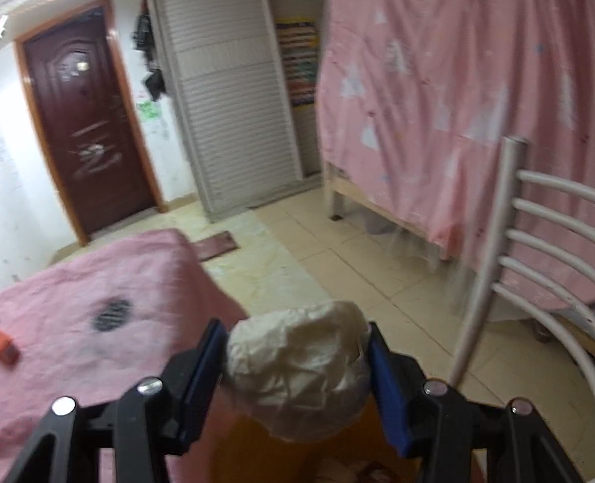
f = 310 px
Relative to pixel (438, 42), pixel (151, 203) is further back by one thousand six hundred sixty-four millimetres.
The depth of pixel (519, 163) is two hundred fifty-seven millimetres.
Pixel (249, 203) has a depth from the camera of two thousand two hundred twenty-eight millimetres.
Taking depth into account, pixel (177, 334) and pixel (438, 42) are one thousand two hundred seven millimetres apart.
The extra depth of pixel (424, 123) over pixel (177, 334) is eight hundred forty-two millimetres.
